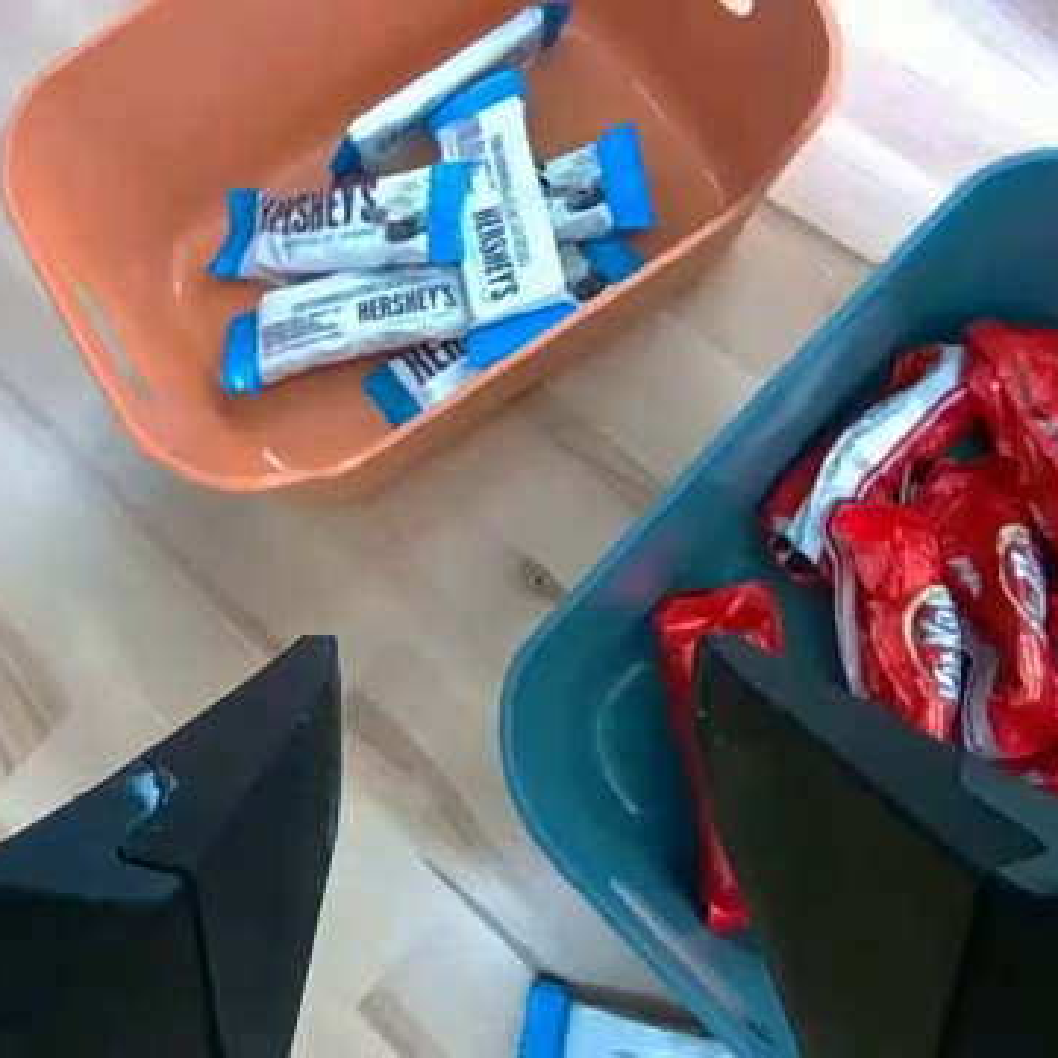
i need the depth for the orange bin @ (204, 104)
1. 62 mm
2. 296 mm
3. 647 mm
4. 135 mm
2
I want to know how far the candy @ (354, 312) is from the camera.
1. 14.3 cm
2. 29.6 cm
2
